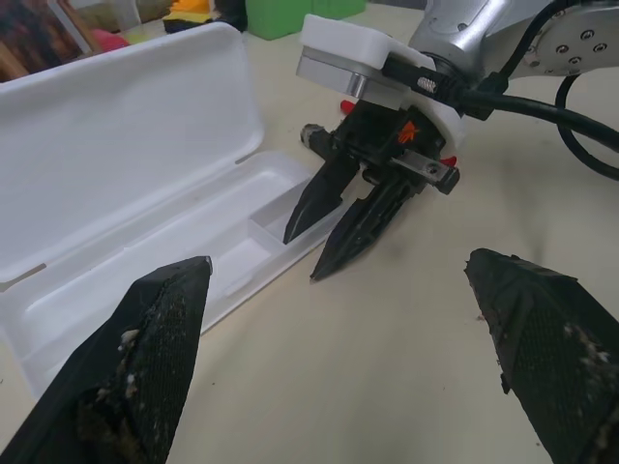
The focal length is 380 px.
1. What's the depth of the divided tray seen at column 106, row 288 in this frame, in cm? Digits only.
22.5
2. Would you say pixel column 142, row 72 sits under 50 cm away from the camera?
Yes.
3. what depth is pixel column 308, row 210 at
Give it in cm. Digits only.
23.6
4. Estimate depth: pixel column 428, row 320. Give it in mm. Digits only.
199
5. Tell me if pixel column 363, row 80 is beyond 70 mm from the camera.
Yes.
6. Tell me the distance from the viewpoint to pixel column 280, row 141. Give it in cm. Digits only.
32.6
